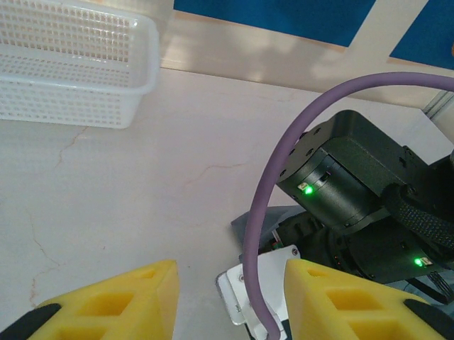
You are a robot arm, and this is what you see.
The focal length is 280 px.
The gripper must shift which way to line up with the grey cloth @ (277, 215), left or right?
Answer:
right
how far do the fingers have to go forward to get to the grey cloth @ (277, 215)
Answer:
10.3 inches
